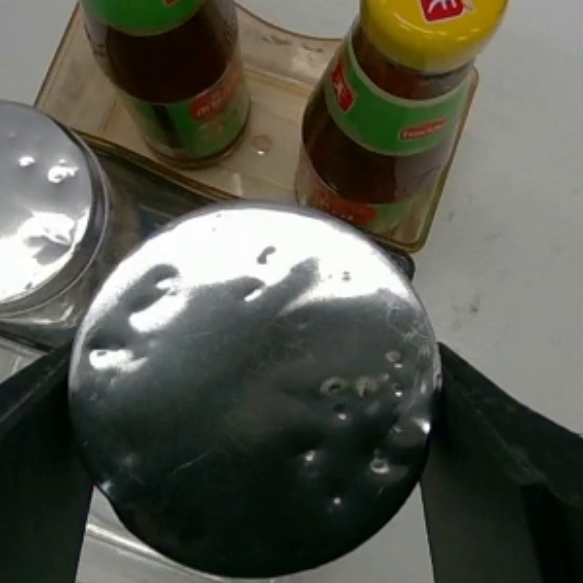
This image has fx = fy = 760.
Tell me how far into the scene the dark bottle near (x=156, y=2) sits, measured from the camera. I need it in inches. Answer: 8.5 in
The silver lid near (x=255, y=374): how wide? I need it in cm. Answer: 5.5 cm
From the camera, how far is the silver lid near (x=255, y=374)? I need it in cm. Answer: 11.3 cm
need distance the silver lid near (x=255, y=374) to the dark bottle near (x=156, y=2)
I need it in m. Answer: 0.142 m
